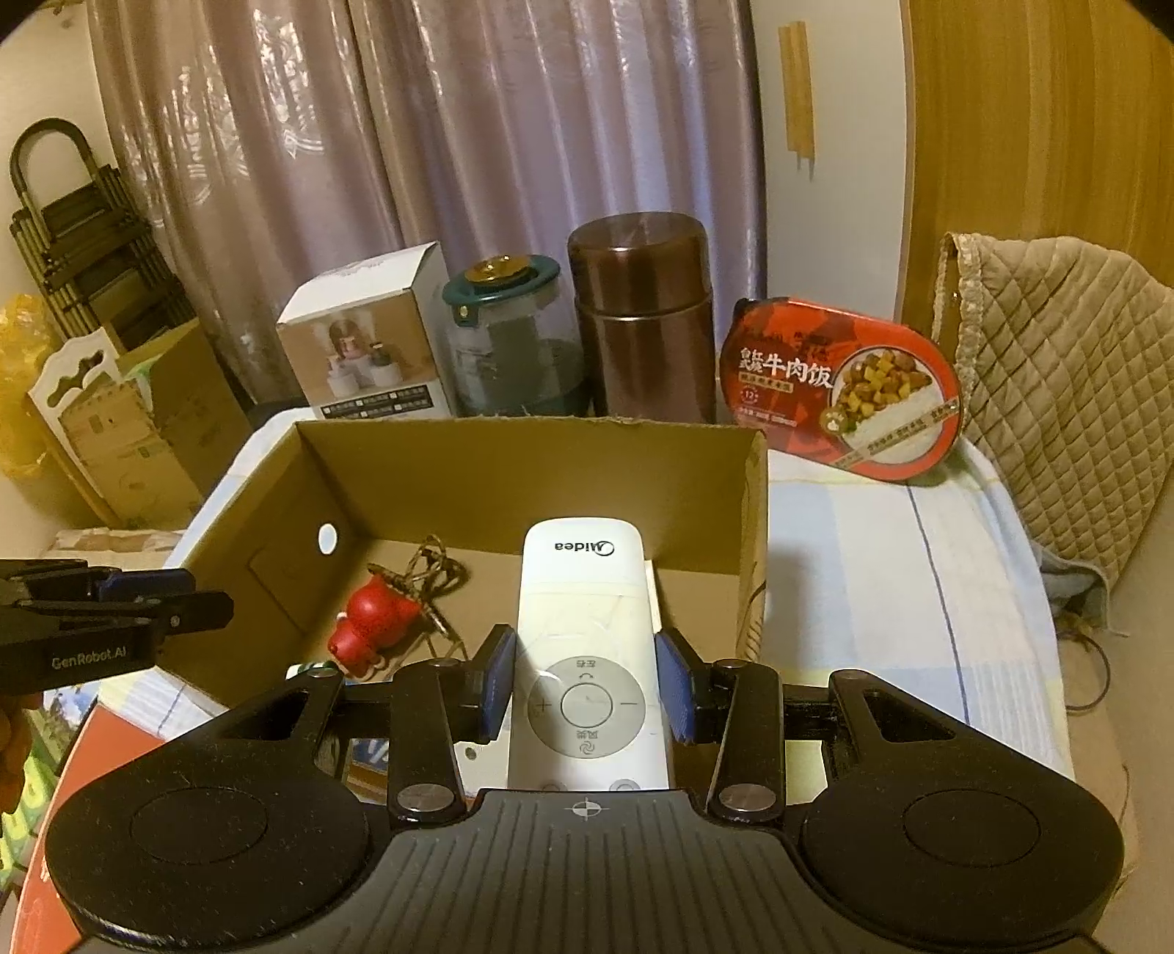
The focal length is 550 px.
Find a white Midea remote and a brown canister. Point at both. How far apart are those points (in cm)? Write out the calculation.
White Midea remote: pixel (588, 726), depth ≈ 12.1 cm
Brown canister: pixel (637, 266), depth ≈ 36.8 cm
Gap in the image plane ≈ 22.7 cm
Depth gap = 36.8 − 12.1 = 24.7 cm
Distance = √(gap in the image plane² + depth gap²) = √(22.7² + 24.7²) = 33.5 cm
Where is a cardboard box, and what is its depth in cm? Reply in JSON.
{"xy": [360, 332], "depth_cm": 41.4}
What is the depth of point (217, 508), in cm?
52.7
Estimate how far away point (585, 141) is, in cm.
104.1
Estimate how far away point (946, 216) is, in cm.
36.7
